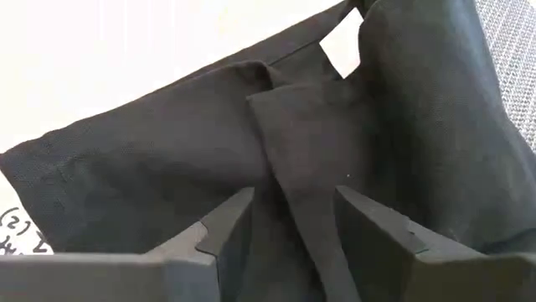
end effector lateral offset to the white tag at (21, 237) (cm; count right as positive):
-9.9
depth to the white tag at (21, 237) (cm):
9.6
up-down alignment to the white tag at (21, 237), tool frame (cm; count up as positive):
-0.6
